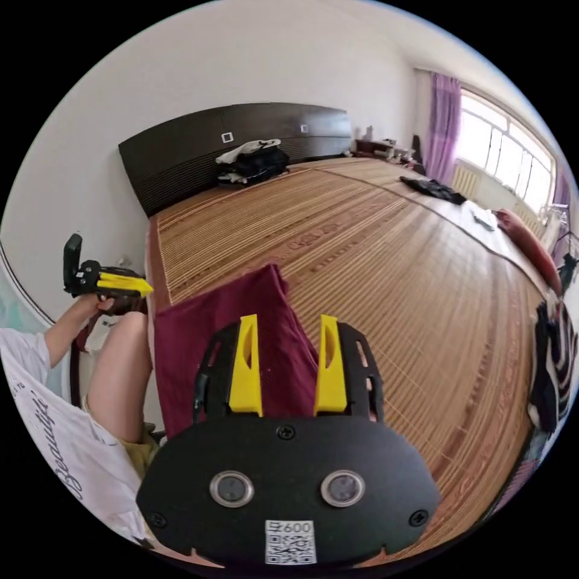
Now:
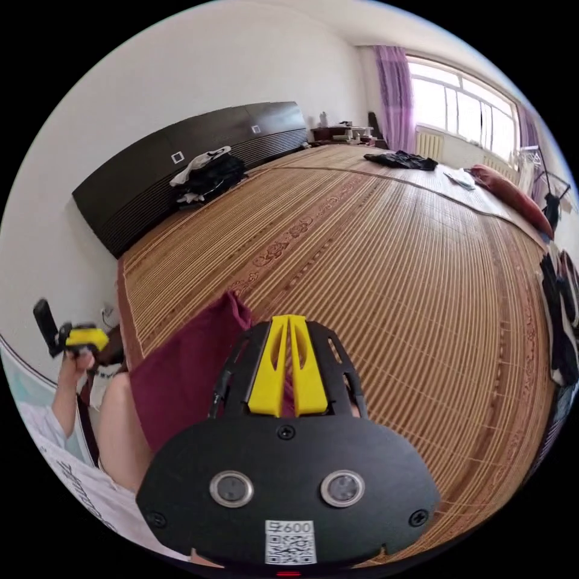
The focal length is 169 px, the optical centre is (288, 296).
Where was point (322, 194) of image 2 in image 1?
[355, 203]
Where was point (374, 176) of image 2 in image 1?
[404, 198]
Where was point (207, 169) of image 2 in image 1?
[255, 156]
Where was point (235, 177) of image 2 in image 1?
[278, 168]
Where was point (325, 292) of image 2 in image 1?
[343, 280]
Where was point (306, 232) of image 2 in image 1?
[335, 231]
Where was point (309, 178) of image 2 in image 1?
[346, 186]
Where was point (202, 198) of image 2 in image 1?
[244, 181]
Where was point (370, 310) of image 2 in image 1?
[376, 302]
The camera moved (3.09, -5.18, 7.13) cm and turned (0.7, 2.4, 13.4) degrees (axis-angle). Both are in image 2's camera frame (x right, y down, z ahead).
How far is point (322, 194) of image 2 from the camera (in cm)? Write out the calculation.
In image 1: (355, 203)
Lens distortion: too large to triangulate
Depth by eye ≈ 56.0 cm
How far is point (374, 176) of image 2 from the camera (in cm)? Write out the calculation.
In image 1: (404, 198)
Lens distortion: too large to triangulate
Depth by eye ≈ 62.1 cm
